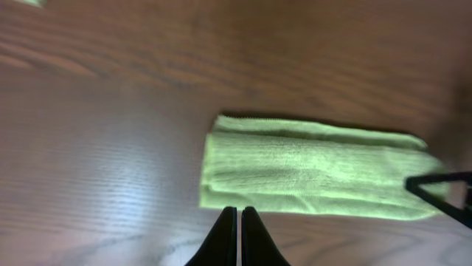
**Question:** Please work out how wide the lime-green cloth at (285, 165) is.
**Answer:** 12.0 cm

**Question:** Need depth of the lime-green cloth at (285, 165) from the camera.
**Answer:** 30.3 cm

